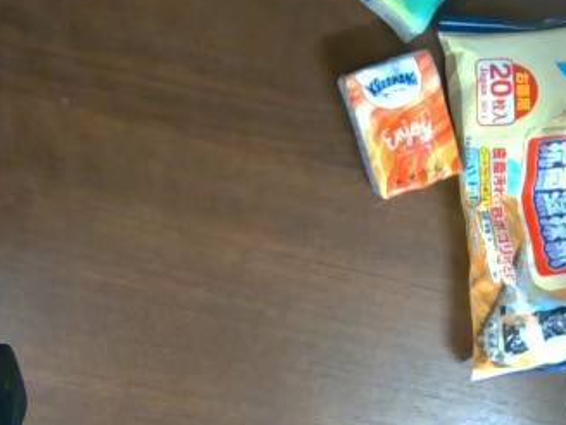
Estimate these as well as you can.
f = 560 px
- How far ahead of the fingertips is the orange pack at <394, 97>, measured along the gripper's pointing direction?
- The orange pack at <394, 97> is 22.7 centimetres ahead.
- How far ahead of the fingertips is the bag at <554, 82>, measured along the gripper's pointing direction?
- The bag at <554, 82> is 24.0 centimetres ahead.
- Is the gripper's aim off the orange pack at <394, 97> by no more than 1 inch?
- nope
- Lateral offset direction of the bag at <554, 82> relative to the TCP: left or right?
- That's right.
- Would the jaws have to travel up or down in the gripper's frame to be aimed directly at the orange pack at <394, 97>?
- Go down.
